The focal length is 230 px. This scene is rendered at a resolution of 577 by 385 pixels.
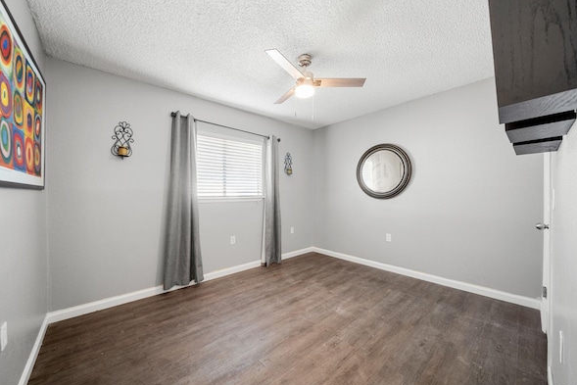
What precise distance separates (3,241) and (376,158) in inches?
151

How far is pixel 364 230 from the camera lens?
3.80 meters

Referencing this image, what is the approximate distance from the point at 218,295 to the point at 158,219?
3.82ft

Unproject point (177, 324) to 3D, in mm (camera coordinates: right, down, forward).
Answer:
(-1019, 1219, 2108)

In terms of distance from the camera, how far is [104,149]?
7.91 feet

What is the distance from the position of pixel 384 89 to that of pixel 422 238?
206 centimetres

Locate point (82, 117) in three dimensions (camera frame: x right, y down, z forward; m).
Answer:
(-2.07, -0.76, 2.29)

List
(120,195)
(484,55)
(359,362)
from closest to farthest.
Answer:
(359,362) < (484,55) < (120,195)

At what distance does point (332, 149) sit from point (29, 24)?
3.81m

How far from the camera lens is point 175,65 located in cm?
232

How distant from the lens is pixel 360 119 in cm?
385

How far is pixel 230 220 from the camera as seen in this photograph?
343cm

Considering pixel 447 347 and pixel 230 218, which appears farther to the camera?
pixel 230 218

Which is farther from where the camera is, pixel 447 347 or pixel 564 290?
pixel 447 347

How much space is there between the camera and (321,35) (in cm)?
189

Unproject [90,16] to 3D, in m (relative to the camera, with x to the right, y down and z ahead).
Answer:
(-1.47, -1.31, 1.69)

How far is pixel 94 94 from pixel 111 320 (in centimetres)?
226

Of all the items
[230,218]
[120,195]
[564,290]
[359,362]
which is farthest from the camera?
[230,218]

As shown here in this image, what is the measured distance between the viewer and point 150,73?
249cm

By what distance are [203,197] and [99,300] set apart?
1.52m

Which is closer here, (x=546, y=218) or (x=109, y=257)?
(x=546, y=218)

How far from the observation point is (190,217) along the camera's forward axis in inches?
113

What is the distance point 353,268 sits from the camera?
3.58 m
